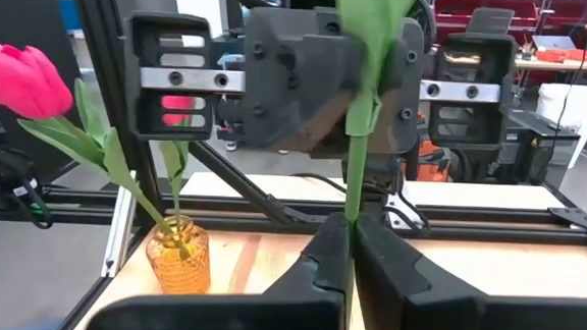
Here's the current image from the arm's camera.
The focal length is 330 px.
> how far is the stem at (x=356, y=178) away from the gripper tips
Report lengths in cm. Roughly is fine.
Measured from the fingertips, the stem at (x=356, y=178) is 2 centimeters away.
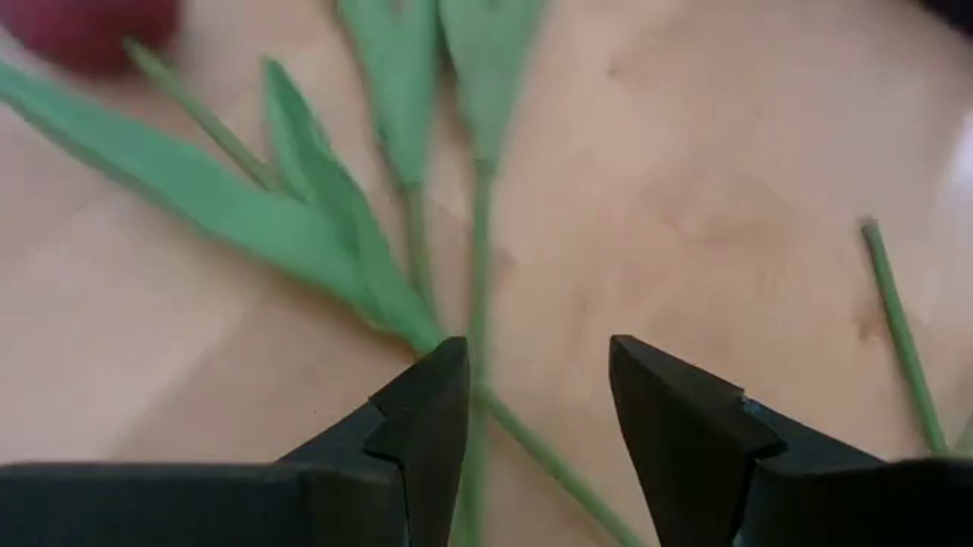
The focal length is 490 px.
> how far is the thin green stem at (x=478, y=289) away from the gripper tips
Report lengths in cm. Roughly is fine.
Measured from the fingertips, the thin green stem at (x=478, y=289) is 4 centimeters away.
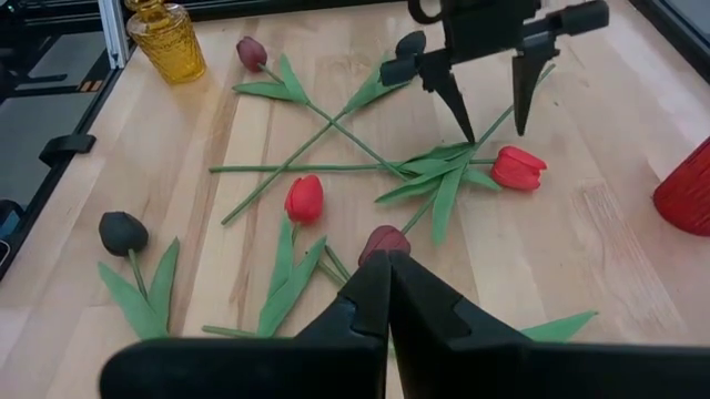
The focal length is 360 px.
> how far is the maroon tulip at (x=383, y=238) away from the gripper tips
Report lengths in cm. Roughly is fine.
Measured from the fingertips, the maroon tulip at (x=383, y=238) is 18 centimeters away.
